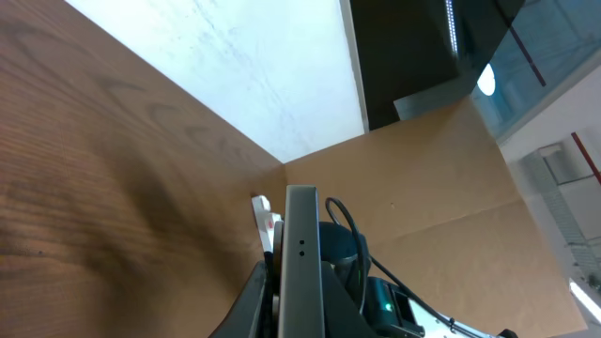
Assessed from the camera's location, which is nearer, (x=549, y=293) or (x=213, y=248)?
(x=213, y=248)

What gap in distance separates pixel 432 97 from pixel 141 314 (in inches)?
42.82

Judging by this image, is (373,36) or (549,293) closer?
(373,36)

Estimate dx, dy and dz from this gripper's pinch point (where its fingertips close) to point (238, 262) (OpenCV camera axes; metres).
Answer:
(-0.132, 0.160, 0.540)

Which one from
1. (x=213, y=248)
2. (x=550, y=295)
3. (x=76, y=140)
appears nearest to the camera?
(x=76, y=140)

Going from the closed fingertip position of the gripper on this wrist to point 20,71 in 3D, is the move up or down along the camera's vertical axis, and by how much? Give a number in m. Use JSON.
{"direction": "up", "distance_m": 0.134}

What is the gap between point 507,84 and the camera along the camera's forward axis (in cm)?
303.2

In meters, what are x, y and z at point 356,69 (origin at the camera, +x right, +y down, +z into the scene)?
(0.138, -0.261, 0.792)

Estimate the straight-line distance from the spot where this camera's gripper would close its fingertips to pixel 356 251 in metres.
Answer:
0.218

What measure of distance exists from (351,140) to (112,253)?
39.02 inches

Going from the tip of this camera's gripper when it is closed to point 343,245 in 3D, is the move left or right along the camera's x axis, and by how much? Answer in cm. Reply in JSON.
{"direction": "right", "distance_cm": 4.1}

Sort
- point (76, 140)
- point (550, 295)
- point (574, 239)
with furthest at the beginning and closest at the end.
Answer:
point (574, 239) → point (550, 295) → point (76, 140)

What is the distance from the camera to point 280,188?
114.3cm

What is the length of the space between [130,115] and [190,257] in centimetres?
23.7

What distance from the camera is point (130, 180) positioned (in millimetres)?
412

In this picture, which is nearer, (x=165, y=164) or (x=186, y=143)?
(x=165, y=164)

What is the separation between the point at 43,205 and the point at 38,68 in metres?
0.157

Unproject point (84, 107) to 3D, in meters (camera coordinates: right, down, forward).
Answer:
(-0.271, -0.077, 0.376)

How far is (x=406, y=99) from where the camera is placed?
1060mm

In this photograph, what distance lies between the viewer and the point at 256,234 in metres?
0.775

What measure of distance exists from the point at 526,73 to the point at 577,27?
597 millimetres

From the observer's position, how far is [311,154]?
1256 mm

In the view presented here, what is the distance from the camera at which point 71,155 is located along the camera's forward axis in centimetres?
33.6

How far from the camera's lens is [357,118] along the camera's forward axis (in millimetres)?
1076

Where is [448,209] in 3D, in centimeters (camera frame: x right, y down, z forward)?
(50.3, 14.0, 105.2)

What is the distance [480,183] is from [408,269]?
1.269ft

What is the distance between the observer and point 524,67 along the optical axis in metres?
2.849
